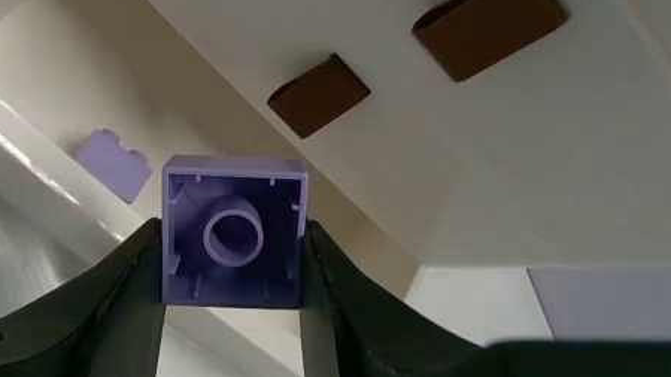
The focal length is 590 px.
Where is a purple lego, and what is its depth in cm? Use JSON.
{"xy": [233, 210], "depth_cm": 13.1}
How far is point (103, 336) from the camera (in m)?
0.081
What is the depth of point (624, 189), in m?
0.179
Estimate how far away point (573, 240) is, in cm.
21.3
